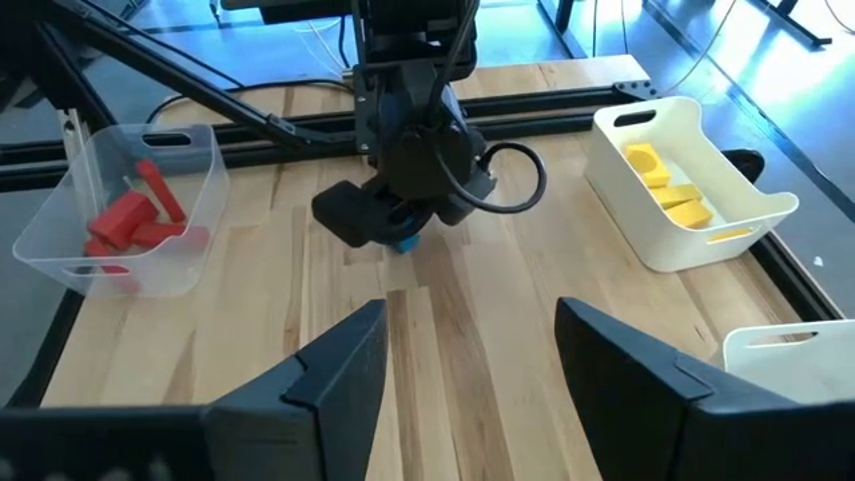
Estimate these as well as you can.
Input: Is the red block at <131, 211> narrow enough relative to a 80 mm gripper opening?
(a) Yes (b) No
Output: a
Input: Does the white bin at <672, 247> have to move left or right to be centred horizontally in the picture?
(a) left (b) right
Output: a
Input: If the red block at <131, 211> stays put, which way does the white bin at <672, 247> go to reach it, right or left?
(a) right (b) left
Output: b
